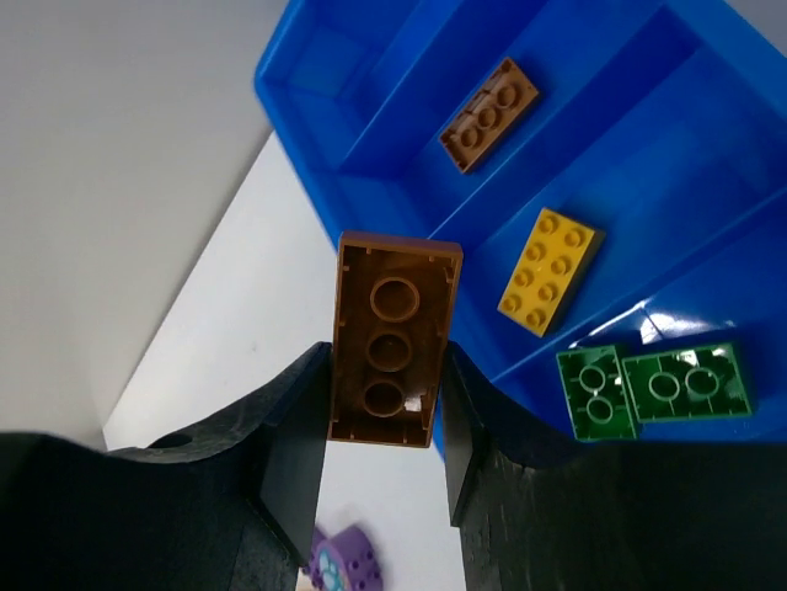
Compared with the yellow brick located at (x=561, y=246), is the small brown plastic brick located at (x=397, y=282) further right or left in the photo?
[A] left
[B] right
[A]
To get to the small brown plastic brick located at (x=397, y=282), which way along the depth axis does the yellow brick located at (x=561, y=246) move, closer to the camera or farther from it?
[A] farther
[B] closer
[B]
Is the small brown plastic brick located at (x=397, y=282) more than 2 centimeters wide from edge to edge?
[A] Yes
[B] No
[A]
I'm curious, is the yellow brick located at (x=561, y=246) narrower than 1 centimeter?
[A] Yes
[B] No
[B]
